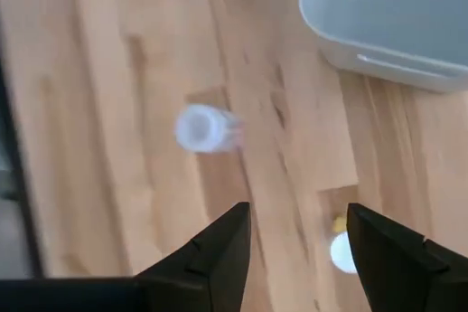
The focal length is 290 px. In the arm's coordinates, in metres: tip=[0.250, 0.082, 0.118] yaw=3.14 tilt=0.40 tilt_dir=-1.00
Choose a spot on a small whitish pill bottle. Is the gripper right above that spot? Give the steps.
Small whitish pill bottle: pixel (207, 130)
Going straight down, the gripper lands at: (324, 183)
Offset right in the picture ≈ -0.072 m
Offset up in the picture ≈ 0.038 m
Picture right, in the arm's axes = (cos(yaw), sin(yaw)) = (cos(3.14), sin(3.14)) = (-1.000, 0.002)
Picture up, in the arm's axes = (-sin(yaw), cos(yaw)) = (-0.002, -1.000)
Move = offset right × picture right + offset up × picture up = -0.072 × (-1.000, 0.002) + 0.038 × (-0.002, -1.000) = (0.072, -0.038) m
Target = tip + move = (0.250, 0.082) + (0.072, -0.038) = (0.322, 0.044) m
Distance to move = √(0.072² + (-0.038)²) = 0.081 m
Lined up (within 0.02 m)? 0.081 ≥ 0.02, so no
